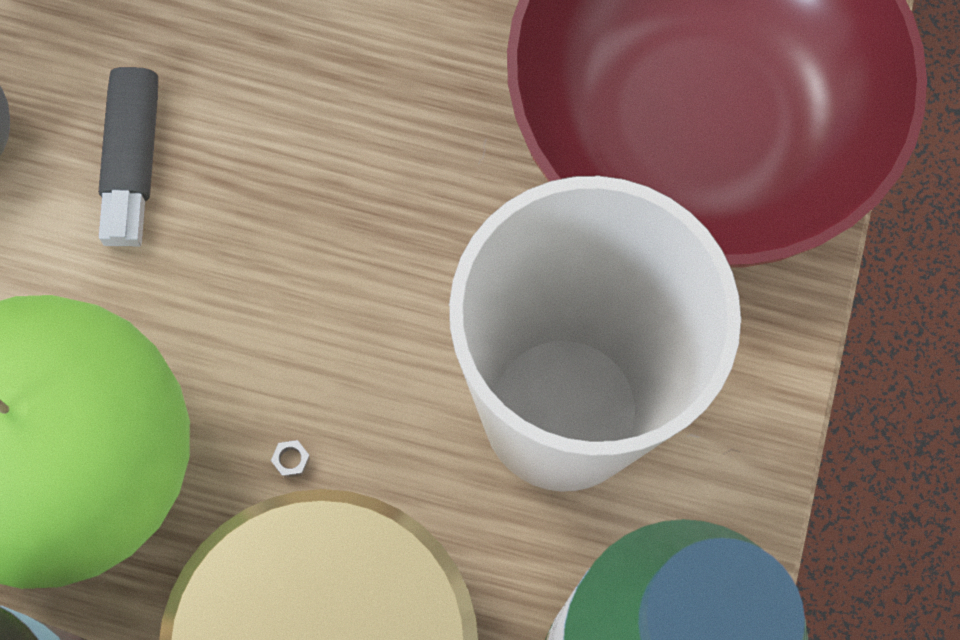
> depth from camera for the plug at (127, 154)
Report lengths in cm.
Around 47 centimetres.
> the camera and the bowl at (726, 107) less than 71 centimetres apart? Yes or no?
yes
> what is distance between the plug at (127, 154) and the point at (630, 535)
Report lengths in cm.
Just about 21 centimetres.
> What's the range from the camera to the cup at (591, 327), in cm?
The depth is 45 centimetres.
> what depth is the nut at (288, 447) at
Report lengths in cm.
About 45 centimetres.
